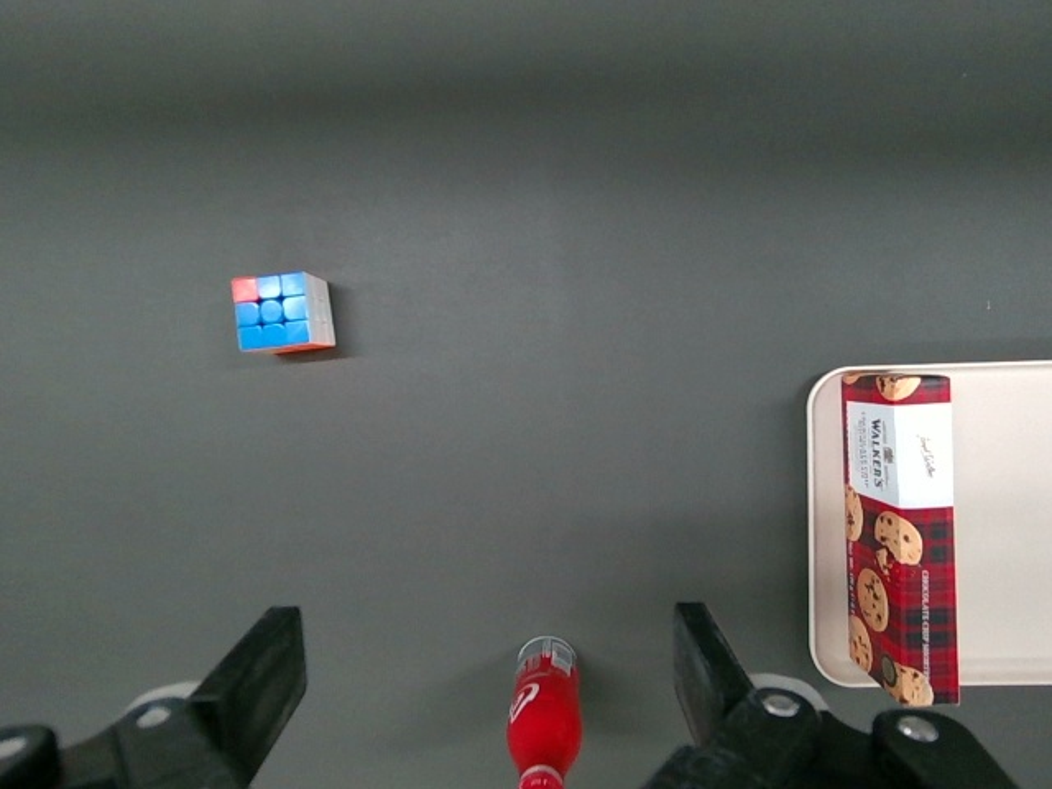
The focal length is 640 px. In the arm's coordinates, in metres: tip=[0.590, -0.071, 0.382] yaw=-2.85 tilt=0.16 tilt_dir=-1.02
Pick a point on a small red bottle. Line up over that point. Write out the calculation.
Small red bottle: at (546, 705)
Spot straight below the gripper: (532, 458)
Offset right in the image: about 0.012 m
Offset up in the image: about -0.152 m
Image right, in the arm's axes = (cos(yaw), sin(yaw)) = (cos(-2.85), sin(-2.85)) = (-0.958, -0.287)
Image up, in the arm's axes = (-sin(yaw), cos(yaw)) = (0.287, -0.958)
Move = offset right * image right + offset up * image up = 0.012 * (-0.958, -0.287) + (-0.152) * (0.287, -0.958) = (-0.055, 0.142) m
Goal = tip + move = (0.590, -0.071) + (-0.055, 0.142) = (0.535, 0.071) m
Distance to move = sqrt((-0.055)^2 + 0.142^2) = 0.152 m
Already lined up (within 0.02 m)? 0.152 >= 0.02, so no
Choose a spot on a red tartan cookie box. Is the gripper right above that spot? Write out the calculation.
Red tartan cookie box: at (896, 415)
Spot straight below the gripper: (532, 458)
Offset right in the image: about 0.259 m
Offset up in the image: about 0.037 m
Image right, in the arm's axes = (cos(yaw), sin(yaw)) = (cos(-2.85), sin(-2.85)) = (-0.958, -0.287)
Image up, in the arm's axes = (-sin(yaw), cos(yaw)) = (0.287, -0.958)
Move = offset right * image right + offset up * image up = 0.259 * (-0.958, -0.287) + 0.037 * (0.287, -0.958) = (-0.238, -0.110) m
Goal = tip + move = (0.590, -0.071) + (-0.238, -0.110) = (0.352, -0.181) m
Distance to move = sqrt((-0.238)^2 + (-0.110)^2) = 0.262 m
Lined up (within 0.02 m)? 0.262 >= 0.02, so no
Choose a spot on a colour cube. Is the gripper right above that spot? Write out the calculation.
Colour cube: at (283, 311)
Spot straight below the gripper: (532, 458)
Offset right in the image: about -0.186 m
Offset up in the image: about 0.118 m
Image right, in the arm's axes = (cos(yaw), sin(yaw)) = (cos(-2.85), sin(-2.85)) = (-0.958, -0.287)
Image up, in the arm's axes = (-sin(yaw), cos(yaw)) = (0.287, -0.958)
Move = offset right * image right + offset up * image up = -0.186 * (-0.958, -0.287) + 0.118 * (0.287, -0.958) = (0.212, -0.060) m
Goal = tip + move = (0.590, -0.071) + (0.212, -0.060) = (0.802, -0.131) m
Distance to move = sqrt(0.212^2 + (-0.060)^2) = 0.220 m
Lined up (within 0.02 m)? 0.220 >= 0.02, so no
